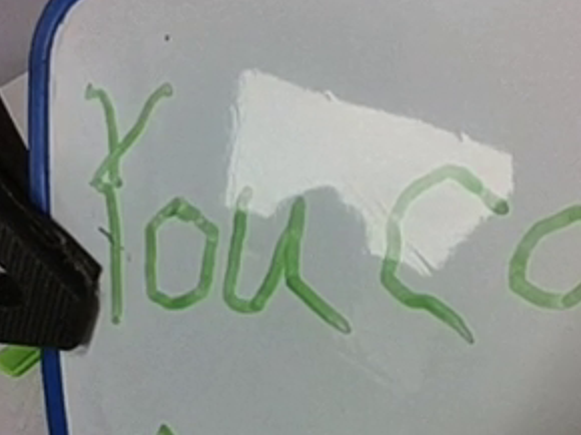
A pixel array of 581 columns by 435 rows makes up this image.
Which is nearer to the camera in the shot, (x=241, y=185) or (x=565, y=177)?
(x=565, y=177)

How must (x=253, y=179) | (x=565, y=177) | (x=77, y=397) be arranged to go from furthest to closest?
(x=77, y=397) > (x=253, y=179) > (x=565, y=177)

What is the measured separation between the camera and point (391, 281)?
0.120m

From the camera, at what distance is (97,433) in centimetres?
14.9

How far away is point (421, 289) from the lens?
118 mm

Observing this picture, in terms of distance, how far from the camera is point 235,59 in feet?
0.415

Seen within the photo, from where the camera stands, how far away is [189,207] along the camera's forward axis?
5.25 inches

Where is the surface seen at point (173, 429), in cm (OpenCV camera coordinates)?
(-2.6, 4.5, 14.1)

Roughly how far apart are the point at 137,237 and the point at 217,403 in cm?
3.7

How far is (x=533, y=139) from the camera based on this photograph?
108 millimetres

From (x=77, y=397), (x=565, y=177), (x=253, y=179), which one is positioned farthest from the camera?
(x=77, y=397)

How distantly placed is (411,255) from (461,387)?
25 millimetres

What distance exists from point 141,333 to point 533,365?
7.9 cm

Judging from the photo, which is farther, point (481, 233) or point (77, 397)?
point (77, 397)

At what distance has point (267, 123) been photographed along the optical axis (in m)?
0.125

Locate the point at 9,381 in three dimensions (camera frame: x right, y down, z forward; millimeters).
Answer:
(-138, 77, 310)

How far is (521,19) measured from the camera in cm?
10.7

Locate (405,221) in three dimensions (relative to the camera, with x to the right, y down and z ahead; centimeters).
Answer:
(2.0, 0.1, 11.8)

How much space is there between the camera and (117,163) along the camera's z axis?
139 mm

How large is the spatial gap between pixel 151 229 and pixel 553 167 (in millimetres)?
78

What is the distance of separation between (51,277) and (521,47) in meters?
0.103

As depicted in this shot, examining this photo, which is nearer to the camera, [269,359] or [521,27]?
[521,27]
